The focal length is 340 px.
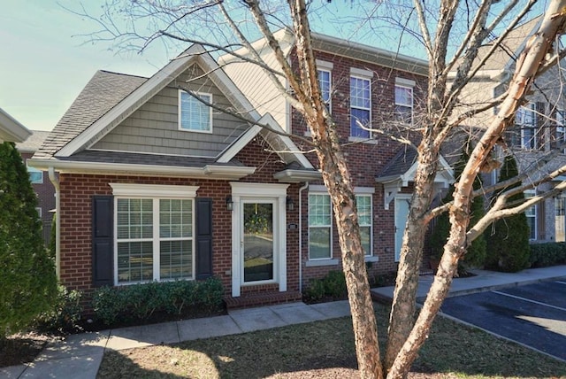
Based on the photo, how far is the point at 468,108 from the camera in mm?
5406

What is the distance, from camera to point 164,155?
7.28 meters

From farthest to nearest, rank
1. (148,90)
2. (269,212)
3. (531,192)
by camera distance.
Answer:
(531,192) > (269,212) > (148,90)

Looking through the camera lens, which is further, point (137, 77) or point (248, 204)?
point (137, 77)

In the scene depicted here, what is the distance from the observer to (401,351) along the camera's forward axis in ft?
10.9

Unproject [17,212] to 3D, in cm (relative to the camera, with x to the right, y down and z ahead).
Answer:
(-423, 36, 537)

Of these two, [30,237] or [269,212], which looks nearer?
[30,237]

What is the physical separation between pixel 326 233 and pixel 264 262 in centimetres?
196

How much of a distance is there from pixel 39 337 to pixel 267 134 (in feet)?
19.2

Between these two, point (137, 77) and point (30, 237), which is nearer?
point (30, 237)

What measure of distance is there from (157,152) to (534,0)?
661cm

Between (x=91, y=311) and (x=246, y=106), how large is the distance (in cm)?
527

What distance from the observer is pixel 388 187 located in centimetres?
962

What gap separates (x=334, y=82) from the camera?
9.18 m

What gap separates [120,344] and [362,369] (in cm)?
408

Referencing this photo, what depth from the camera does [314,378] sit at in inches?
164

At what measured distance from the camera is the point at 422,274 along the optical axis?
10281mm

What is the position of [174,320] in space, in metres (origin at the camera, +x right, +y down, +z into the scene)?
(-2.17, 2.61, 6.76)

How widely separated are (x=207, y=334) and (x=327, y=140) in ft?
14.0

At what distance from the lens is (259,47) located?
32.9 feet

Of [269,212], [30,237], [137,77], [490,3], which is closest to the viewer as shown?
[490,3]

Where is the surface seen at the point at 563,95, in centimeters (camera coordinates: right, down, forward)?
(366, -123, 439)

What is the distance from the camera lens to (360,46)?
9078 millimetres
